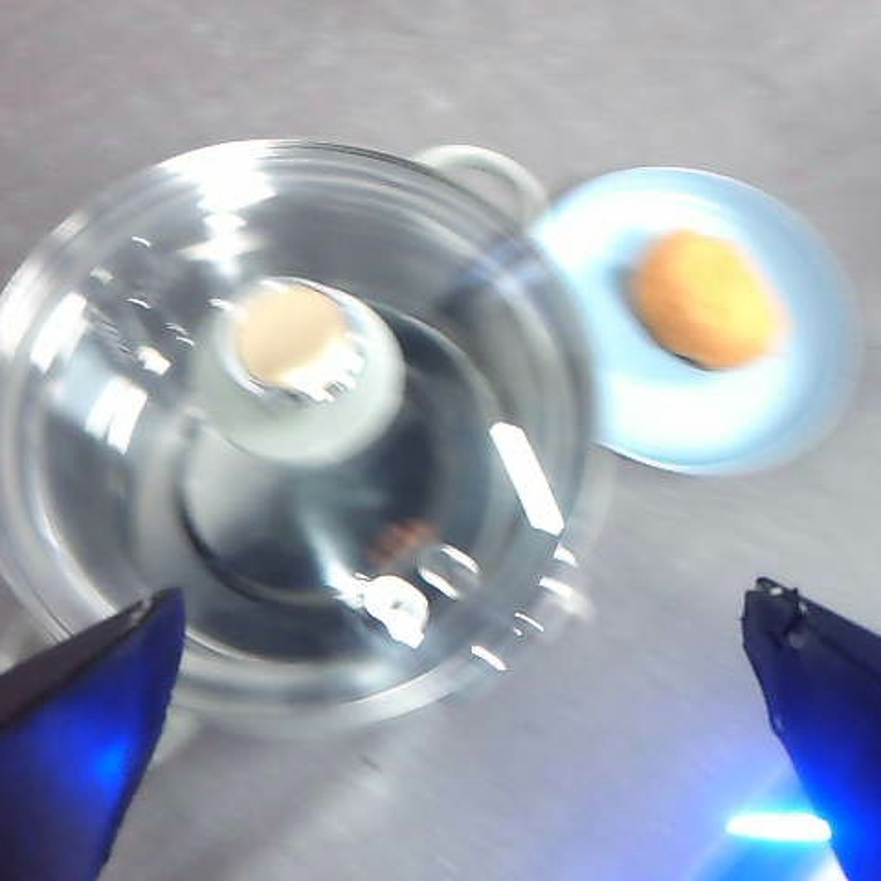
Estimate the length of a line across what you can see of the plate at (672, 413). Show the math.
Physical span ≈ 20.3 cm
Opposite edges: (662, 167), (758, 469)
Span in pixels = √((758 - 662)² + (469 - 167)²) = 317 px
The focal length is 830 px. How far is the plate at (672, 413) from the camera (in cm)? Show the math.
Distance = focal length × physical span / span in pixels = 830 × 20.3 / 317 = 53.2 cm
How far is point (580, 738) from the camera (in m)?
0.10
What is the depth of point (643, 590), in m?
0.46
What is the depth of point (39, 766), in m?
0.07
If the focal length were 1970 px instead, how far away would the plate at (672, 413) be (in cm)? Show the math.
Distance = focal length × physical span / span in pixels = 1970 × 20.3 / 317 = 126.2 cm
